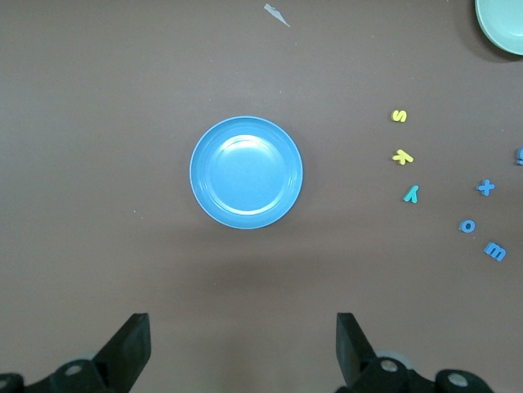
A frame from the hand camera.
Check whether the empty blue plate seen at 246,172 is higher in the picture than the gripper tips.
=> Yes.
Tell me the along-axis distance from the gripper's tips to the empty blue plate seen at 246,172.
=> That'd be 0.415 meters.
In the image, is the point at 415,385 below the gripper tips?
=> Yes.
